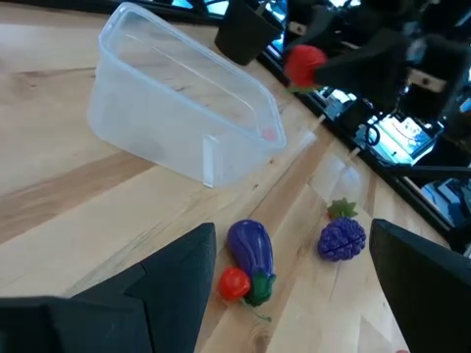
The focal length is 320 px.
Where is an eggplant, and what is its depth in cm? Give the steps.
Pixel: (249, 243)
Endpoints: (242, 221), (267, 300)
Size in pixels = √((267 - 242)² + (300 - 221)²) = 83 px
Actual size ≈ 7.1 cm
Depth = focal length × actual size / size in pixels = 320 × 7.1 / 83 = 27.4 cm
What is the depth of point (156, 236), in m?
0.249
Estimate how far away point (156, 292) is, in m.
0.062
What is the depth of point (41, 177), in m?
0.220
